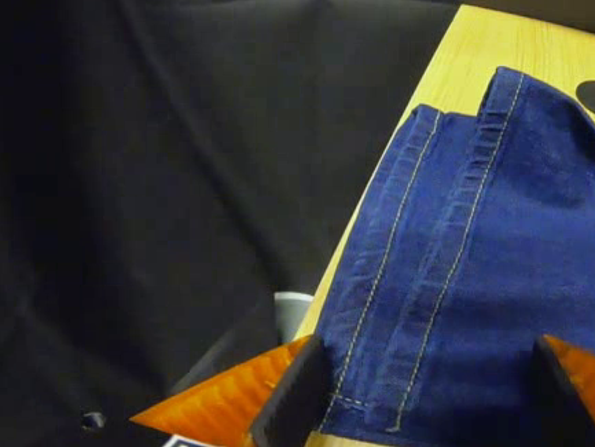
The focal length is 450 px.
**How far is the surface at (275,32) located from the surface at (477,359)?**
Best guess: 0.291 m.

**What is the depth value of the surface at (351,230)?**
The depth is 0.132 m.

**Does the gap between the lens and the surface at (511,109) exceed 0.3 m? (yes/no)**
No

**Work out how far the surface at (511,109) is from the surface at (146,107).**
It's about 0.336 m.

**Camera-to-surface at (477,359) range?**
0.103 m.

**Need depth of the surface at (285,158) from the camera.**
It's 0.398 m away.

**Of the two, the surface at (146,107) and the surface at (351,72), which is closest to the camera?**
I'd say the surface at (351,72).

**How far away does the surface at (275,32) sit from the point where this was shot?**
It's about 0.302 m away.

